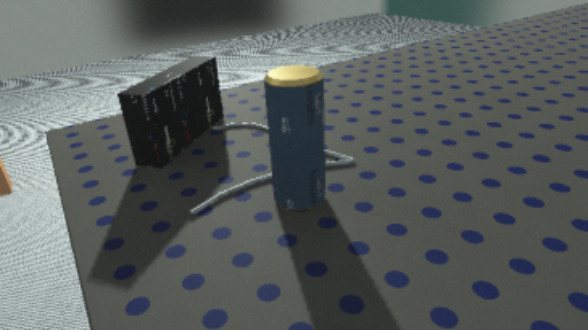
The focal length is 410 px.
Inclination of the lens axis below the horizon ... 29 deg
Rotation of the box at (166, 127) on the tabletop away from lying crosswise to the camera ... 72 deg
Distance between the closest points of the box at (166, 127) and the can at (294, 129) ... 16 cm
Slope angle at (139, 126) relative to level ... 90 deg
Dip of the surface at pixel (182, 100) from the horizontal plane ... 90 deg
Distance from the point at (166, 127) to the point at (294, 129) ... 21 cm
